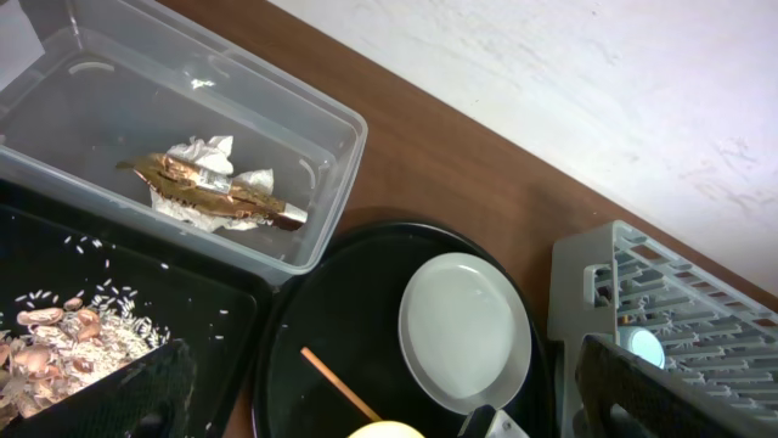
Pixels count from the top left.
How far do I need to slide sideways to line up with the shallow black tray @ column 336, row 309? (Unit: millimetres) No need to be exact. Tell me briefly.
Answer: 60 mm to the left, approximately.
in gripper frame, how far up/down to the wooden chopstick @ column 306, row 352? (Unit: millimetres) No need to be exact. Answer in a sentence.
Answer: The TCP, moving up or down in the tool frame to center on the wooden chopstick @ column 306, row 352, needs to go 228 mm down.
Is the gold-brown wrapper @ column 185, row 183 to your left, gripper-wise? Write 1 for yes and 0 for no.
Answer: 1
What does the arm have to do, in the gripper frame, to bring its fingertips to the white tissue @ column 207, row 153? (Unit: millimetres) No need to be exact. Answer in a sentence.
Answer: Using the gripper's own axes, the move from the fingertips to the white tissue @ column 207, row 153 is 179 mm to the left, 38 mm down and 300 mm forward.
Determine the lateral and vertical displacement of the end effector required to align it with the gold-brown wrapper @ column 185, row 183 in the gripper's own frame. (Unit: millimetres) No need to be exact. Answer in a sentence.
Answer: You'd move 190 mm to the left and 57 mm down.
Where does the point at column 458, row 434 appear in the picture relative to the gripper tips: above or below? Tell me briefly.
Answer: The point at column 458, row 434 appears below the gripper tips in the picture.
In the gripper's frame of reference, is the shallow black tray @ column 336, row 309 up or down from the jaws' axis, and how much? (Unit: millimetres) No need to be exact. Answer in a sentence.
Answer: In the tool frame, the vertical correction needed to align with the shallow black tray @ column 336, row 309 is 208 mm down.
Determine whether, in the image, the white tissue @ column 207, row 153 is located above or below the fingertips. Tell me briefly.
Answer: In the image, the white tissue @ column 207, row 153 is above the fingertips.
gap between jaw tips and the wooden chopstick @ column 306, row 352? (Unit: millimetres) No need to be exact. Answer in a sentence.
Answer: It measures 338 mm.
